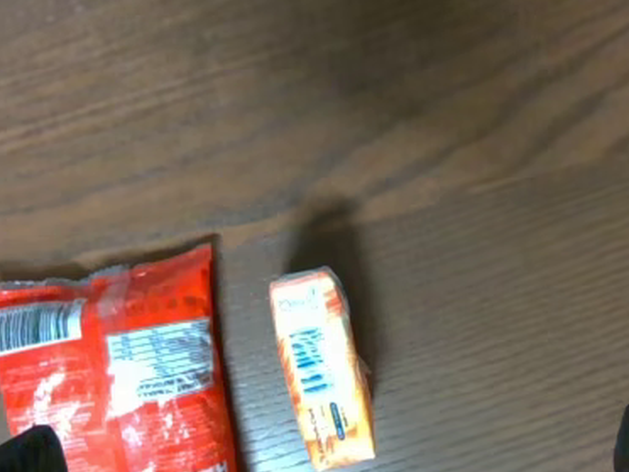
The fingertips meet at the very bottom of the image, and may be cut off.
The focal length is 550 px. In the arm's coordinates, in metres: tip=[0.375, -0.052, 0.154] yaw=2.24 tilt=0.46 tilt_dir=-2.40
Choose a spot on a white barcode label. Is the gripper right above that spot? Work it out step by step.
White barcode label: pixel (32, 325)
Where the gripper would land: (338, 365)
Gap right in the image ~ -0.132 m
Gap up in the image ~ 0.012 m
Image right, in the arm's axes = (cos(yaw), sin(yaw)) = (cos(2.24), sin(2.24)) = (-0.620, 0.784)
Image up, in the arm's axes = (-sin(yaw), cos(yaw)) = (-0.784, -0.620)
Move = gap right * image right + gap up * image up = -0.132 * (-0.620, 0.784) + 0.012 * (-0.784, -0.620) = (0.072, -0.111) m
Goal = tip + move = (0.375, -0.052) + (0.072, -0.111) = (0.447, -0.163) m
Length of the move = sqrt(0.072**2 + (-0.111)**2) = 0.132 m
Lined up (within 0.02 m)? 0.132 >= 0.02, so no
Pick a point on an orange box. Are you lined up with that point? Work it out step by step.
Orange box: pixel (310, 313)
Where the gripper would land: (338, 365)
Gap right in the image ~ -0.012 m
Gap up in the image ~ 0.019 m
Image right, in the arm's axes = (cos(yaw), sin(yaw)) = (cos(2.24), sin(2.24)) = (-0.620, 0.784)
Image up, in the arm's axes = (-sin(yaw), cos(yaw)) = (-0.784, -0.620)
Move = gap right * image right + gap up * image up = -0.012 * (-0.620, 0.784) + 0.019 * (-0.784, -0.620) = (-0.007, -0.021) m
Goal = tip + move = (0.375, -0.052) + (-0.007, -0.021) = (0.368, -0.073) m
Length of the move = sqrt((-0.007)**2 + (-0.021)**2) = 0.022 m
Lined up (within 0.02 m)? 0.022 >= 0.02, so no
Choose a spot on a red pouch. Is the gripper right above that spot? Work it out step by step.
Red pouch: pixel (100, 342)
Where the gripper would land: (338, 365)
Gap right in the image ~ -0.102 m
Gap up in the image ~ 0.005 m
Image right, in the arm's axes = (cos(yaw), sin(yaw)) = (cos(2.24), sin(2.24)) = (-0.620, 0.784)
Image up, in the arm's axes = (-sin(yaw), cos(yaw)) = (-0.784, -0.620)
Move = gap right * image right + gap up * image up = -0.102 * (-0.620, 0.784) + 0.005 * (-0.784, -0.620) = (0.059, -0.083) m
Goal = tip + move = (0.375, -0.052) + (0.059, -0.083) = (0.434, -0.135) m
Length of the move = sqrt(0.059**2 + (-0.083)**2) = 0.102 m
Lined up (within 0.02 m)? 0.102 >= 0.02, so no
